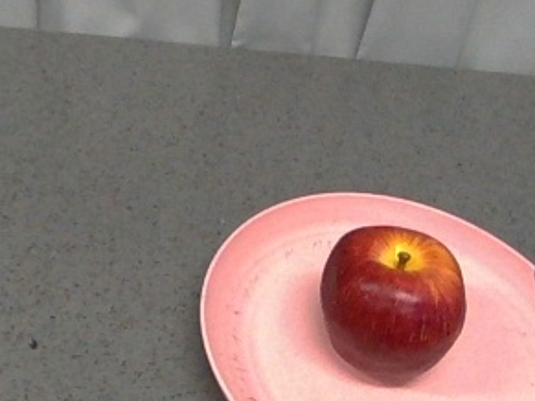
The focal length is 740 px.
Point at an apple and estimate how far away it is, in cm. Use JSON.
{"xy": [390, 284], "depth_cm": 38.3}
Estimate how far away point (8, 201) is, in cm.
53.1
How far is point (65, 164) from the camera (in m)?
0.570
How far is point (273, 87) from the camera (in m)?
0.684
